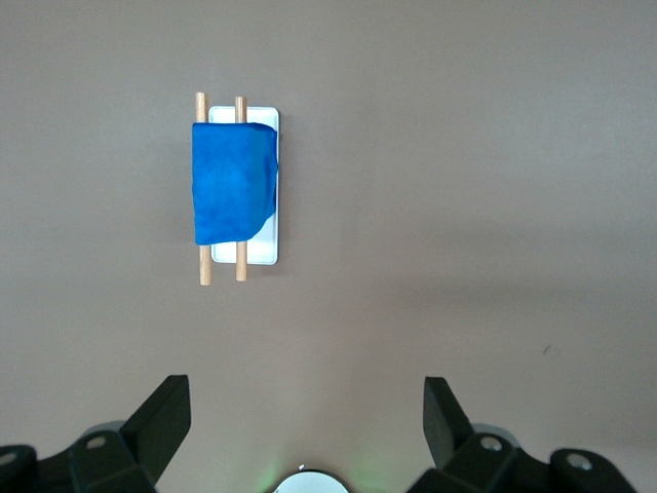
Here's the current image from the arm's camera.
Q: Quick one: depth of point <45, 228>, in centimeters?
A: Looking through the camera, point <45, 228> is about 65.7 centimetres away.
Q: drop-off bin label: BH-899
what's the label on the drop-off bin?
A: BH-899
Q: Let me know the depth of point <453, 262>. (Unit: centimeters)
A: The estimated depth of point <453, 262> from the camera is 63.4 centimetres.
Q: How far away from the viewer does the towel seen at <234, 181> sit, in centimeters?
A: The distance between the lens and the towel seen at <234, 181> is 50.5 centimetres.
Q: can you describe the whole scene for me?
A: a blue cloth lies over two wooden sticks, with a white rectangular tray-like thing partly underneath, all on a plain greyish surface. two black gripper fingers come in from the bottom corners, with a pale rounded object between them at the bottom edge. the rest of the surface is mostly empty.
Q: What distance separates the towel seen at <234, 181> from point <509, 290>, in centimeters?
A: The estimated distance from point <509, 290> to the towel seen at <234, 181> is 45.6 centimetres.
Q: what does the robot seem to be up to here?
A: it looks like it's getting ready to handle the blue cloth draped over the two wooden sticks.
